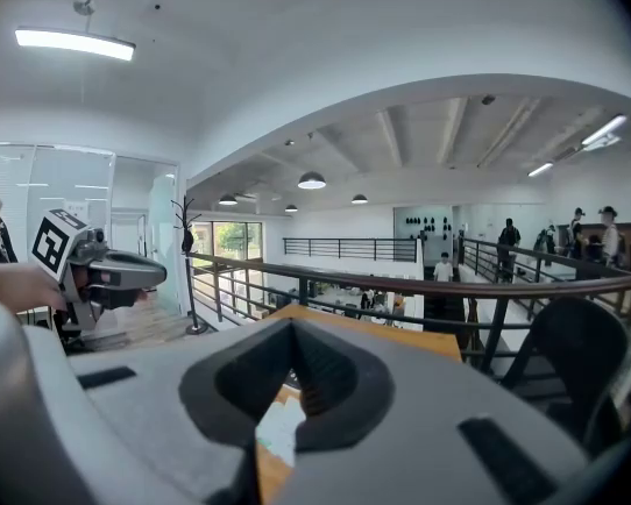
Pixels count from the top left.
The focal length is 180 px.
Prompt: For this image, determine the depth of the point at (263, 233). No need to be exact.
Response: around 7.44 m

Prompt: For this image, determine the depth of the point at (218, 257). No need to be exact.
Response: around 2.02 m

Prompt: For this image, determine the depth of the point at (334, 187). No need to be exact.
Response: around 6.73 m

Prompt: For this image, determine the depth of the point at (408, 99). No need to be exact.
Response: around 0.88 m

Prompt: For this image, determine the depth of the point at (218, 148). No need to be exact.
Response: around 1.71 m

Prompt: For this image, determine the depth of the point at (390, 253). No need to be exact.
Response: around 6.42 m

